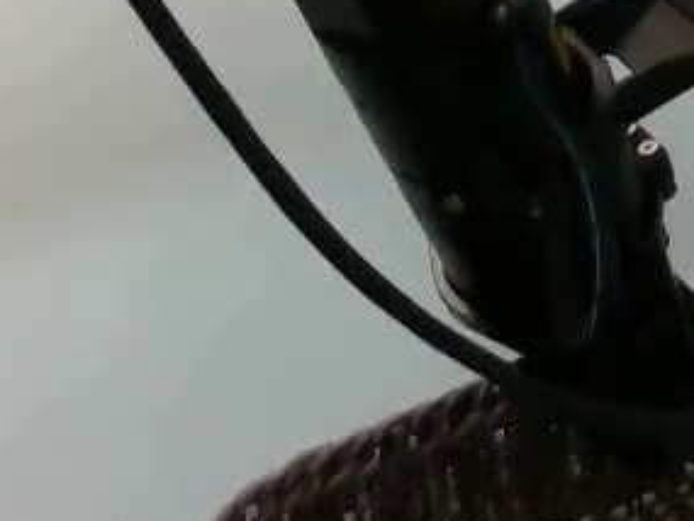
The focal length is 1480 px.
Check whether the spot at pixel <561, 157> lies at a greater depth than the spot at pixel <434, 415>. Write 1 for yes and 0 for no. Answer: 0
Depth check: is the spot at pixel <393, 446> in front of the spot at pixel <381, 227> from the camera's point of view? Write 1 for yes and 0 for no. Answer: 1
Q: distance between the spot at pixel <381, 227> and the spot at pixel <561, 157>? Reply in plain English. Answer: A straight line from the spot at pixel <381, 227> to the spot at pixel <561, 157> would be 0.238 metres long.
Along the viewing direction, how far away is the spot at pixel <98, 220>? Reply in plain English. Answer: The spot at pixel <98, 220> has a depth from the camera of 0.606 metres.
I'm trying to tell which is farther from the camera, the spot at pixel <412, 480> or the spot at pixel <609, 244>. Reply in plain English. Answer: Between the spot at pixel <412, 480> and the spot at pixel <609, 244>, the greater distance from the camera belongs to the spot at pixel <412, 480>.
Give the 3D distance separating the spot at pixel <98, 220> and the spot at pixel <393, 446>. Reply in plain English. Answer: The segment joining the spot at pixel <98, 220> and the spot at pixel <393, 446> has a length of 0.196 metres.
